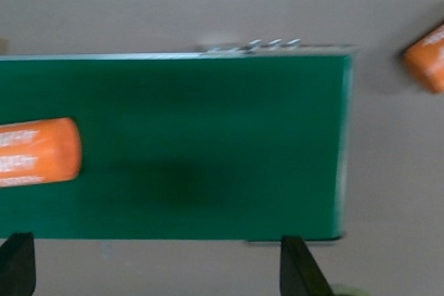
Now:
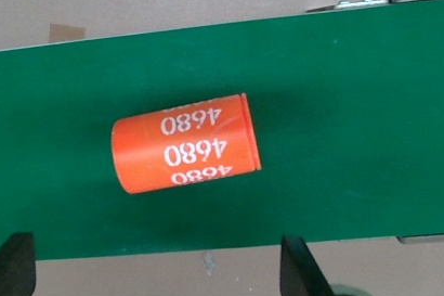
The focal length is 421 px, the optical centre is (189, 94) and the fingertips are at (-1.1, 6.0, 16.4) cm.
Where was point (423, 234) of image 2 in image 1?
[261, 240]
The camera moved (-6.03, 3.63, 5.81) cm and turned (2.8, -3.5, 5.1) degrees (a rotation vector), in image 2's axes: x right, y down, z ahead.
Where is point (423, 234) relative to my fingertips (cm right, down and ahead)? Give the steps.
Match in image 1: (261, 240)
Lens distortion: small
Without the rotation = (261, 240) rotated by (-2.8, 3.5, -5.1) degrees = (303, 257)
Shift in x = 303 - 423 = -120 px
Pixels from centre = 303 - 189 = 114 px
Depth = (focal length * move right - pixels from centre * move ahead) / shift = (421 * (-6.03) - 114 * 5.81) / (-120) = (-2538.63 - 662.34) / (-120) = -3200.97 / (-120) = 26.7 cm
Right of the camera ~ 15.1 cm
Down from the camera ~ 9.0 cm
Offset = (right, down, depth) - fingertips = (15.1, 9.0, 26.7) - (-1.1, 6.0, 16.4) = (16.2, 3.0, 10.3) cm
If I closed now, would that point be between the fingertips? no
